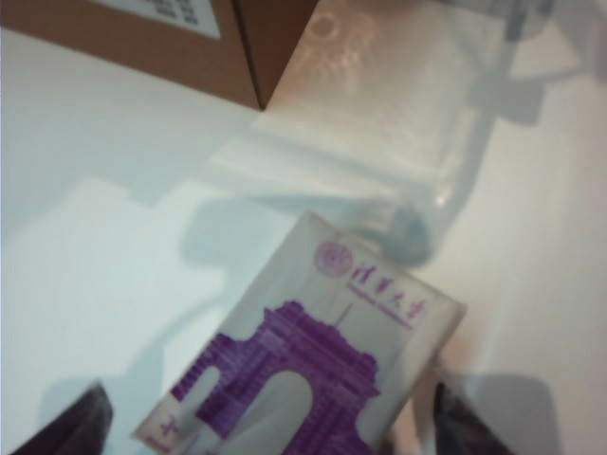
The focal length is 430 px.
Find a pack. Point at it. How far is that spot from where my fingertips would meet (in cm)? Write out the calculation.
Where the fingertips would meet: at (269, 401), depth: about 9.5 cm
Pack: at (303, 371), depth: about 10.2 cm
Ahead = object depth - fingertip depth = 10.2 - 9.5 = 0.7 cm
Right of the fingertips: about 0.7 cm
Down from the fingertips: about -0.4 cm
Distance = sqrt(ahead^2 + right^2 + down^2) = sqrt(0.7^2 + 0.7^2 + (-0.4)^2) = 1.1 cm
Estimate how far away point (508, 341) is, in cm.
13.6
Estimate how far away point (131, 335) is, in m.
0.139
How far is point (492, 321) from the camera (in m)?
0.138
